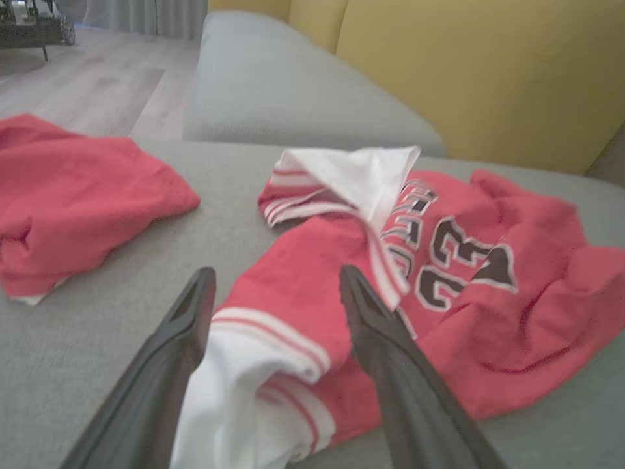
the spot at (544, 131) to the spot at (502, 358) depth separation (inches) ... 17.2
the spot at (577, 329) depth (from camera) (inches) ... 8.0
the spot at (5, 23) camera range (inches) ... 59.4
farther item, the spot at (23, 78) vs the spot at (169, 148) ... spot at (23, 78)
sensor-to-spot at (444, 305) distance (inches) ... 9.2
dist the spot at (169, 148) to the spot at (5, 23) (inches) ... 89.4
